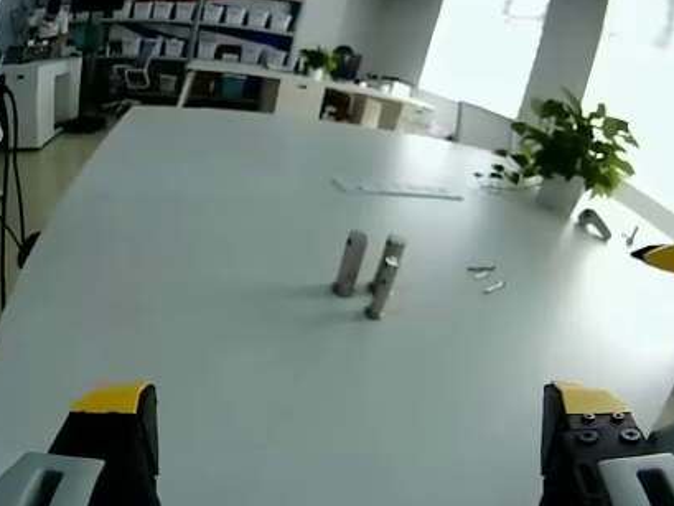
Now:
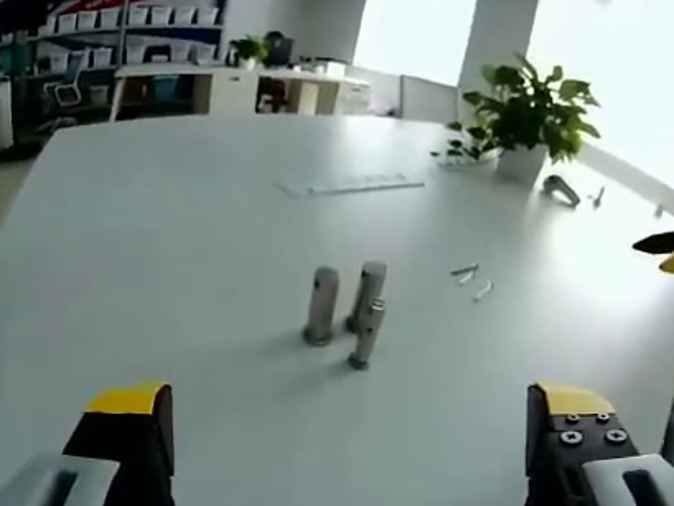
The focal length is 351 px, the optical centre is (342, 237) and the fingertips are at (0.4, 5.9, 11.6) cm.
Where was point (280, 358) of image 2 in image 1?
[306, 302]
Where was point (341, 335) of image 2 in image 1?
[362, 293]
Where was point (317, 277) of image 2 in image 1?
[349, 236]
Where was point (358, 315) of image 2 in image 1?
[378, 278]
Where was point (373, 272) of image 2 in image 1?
[395, 242]
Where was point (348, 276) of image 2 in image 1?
[375, 244]
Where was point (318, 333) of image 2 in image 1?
[344, 289]
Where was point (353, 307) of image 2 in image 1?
[375, 273]
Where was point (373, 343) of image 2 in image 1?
[386, 295]
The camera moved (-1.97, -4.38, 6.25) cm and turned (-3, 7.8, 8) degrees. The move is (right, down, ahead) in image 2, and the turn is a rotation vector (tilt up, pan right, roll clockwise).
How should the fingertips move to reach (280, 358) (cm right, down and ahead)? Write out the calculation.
Same point in image 1: (306, 302)
Lens distortion: too large to triangulate
Estimated depth ≈ 25.8 cm
Right of the camera ≈ -4.8 cm
Down from the camera ≈ 9.4 cm
From the fingertips = (right, down, depth) - fingertips = (-4.8, 9.4, 25.8) - (0.4, 5.9, 11.6) = (-5.2, 3.5, 14.2) cm
Between the fingers? no
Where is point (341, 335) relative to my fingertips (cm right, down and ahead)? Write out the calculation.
Same point in image 1: (362, 293)
Lens distortion: small
Without the rotation = (362, 293) rotated by (3, -7.8, -8) degrees = (321, 274)
Shift in y = 274 - 335 = -61 px
Pixels from centre = 274 - 237 = 37 px
Depth = (focal length · move down - pixels from centre · move ahead) / shift = (351 · (-4.38) - 37 · 6.25) / (-61) = (-1537.38 - 231.25) / (-61) = -1768.63 / (-61) = 29.0 cm
Right of the camera ≈ -0.1 cm
Down from the camera ≈ 8.3 cm
From the fingertips = (right, down, depth) - fingertips = (-0.1, 8.3, 29.0) - (0.4, 5.9, 11.6) = (-0.5, 2.4, 17.4) cm
Between the fingers? no
